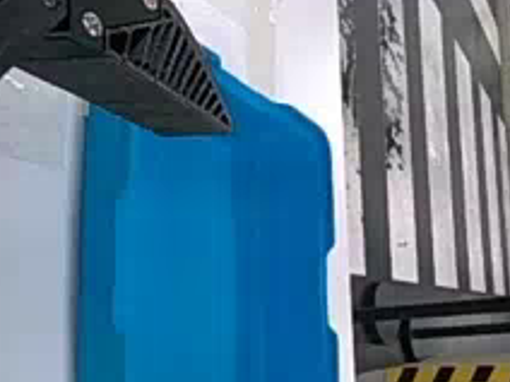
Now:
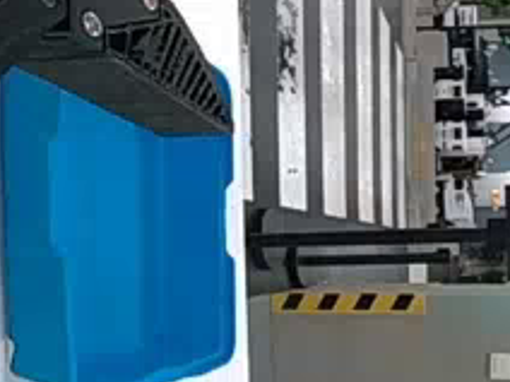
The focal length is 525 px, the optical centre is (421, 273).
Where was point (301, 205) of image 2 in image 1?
[413, 277]
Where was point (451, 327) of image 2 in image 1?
out of view
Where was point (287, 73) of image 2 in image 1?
[394, 151]
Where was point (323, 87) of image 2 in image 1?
[429, 162]
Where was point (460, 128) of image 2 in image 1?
out of view
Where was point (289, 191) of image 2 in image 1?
[401, 264]
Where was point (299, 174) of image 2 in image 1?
[409, 247]
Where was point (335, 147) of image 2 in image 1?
[444, 219]
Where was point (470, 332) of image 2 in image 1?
out of view
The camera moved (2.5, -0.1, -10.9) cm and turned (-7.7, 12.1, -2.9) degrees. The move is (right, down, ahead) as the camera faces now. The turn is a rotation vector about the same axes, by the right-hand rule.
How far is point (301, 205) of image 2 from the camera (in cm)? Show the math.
Same point in image 1: (413, 277)
Lens distortion: small
Without the rotation = (413, 277) rotated by (7.7, -12.1, 2.9) degrees = (301, 202)
Shift in y = 202 - 205 = -3 px, too small to triangulate
Estimated depth ≈ 314.0 cm
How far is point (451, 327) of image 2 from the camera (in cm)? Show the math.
Same point in image 1: out of view, so can't triangulate
Estimated depth ≈ 256.0 cm
